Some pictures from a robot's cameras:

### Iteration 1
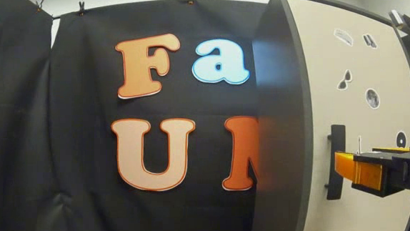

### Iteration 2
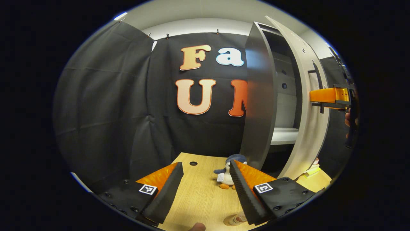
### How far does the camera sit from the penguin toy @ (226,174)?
The depth is 404 millimeters.

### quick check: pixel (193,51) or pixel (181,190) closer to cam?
Pixel (181,190) is closer.

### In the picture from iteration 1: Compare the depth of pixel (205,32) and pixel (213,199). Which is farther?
That's pixel (205,32).

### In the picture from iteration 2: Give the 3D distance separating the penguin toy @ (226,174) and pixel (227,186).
Somewhere around 91 millimeters.

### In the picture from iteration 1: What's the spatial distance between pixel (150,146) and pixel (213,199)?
I get 333 millimeters.

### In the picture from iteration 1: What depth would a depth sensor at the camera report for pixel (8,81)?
That's 568 millimeters.

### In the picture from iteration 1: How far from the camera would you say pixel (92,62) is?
Roughly 889 millimeters from the viewpoint.

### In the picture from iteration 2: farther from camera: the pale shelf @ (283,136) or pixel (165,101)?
That would be pixel (165,101).

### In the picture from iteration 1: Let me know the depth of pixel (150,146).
The depth is 840 millimeters.

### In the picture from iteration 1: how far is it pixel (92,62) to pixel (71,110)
Close to 261 millimeters.

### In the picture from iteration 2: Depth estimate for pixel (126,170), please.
I'd say 492 millimeters.

